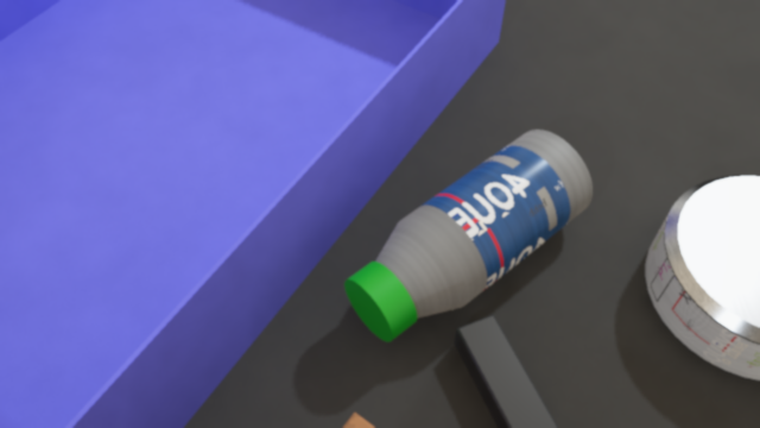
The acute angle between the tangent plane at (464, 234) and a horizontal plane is 20 deg.
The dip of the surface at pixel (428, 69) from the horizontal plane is 90 deg.
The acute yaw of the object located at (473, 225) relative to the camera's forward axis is 51 deg.
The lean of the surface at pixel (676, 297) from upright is 0 deg.
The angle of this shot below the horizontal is 53 deg.
